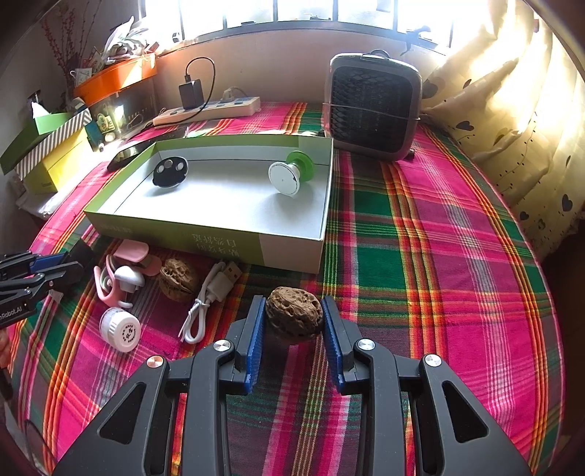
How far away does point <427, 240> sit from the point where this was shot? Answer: 0.173 metres
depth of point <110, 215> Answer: 0.151 metres
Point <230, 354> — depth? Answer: 0.076 metres
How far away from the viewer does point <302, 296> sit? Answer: 0.110 metres
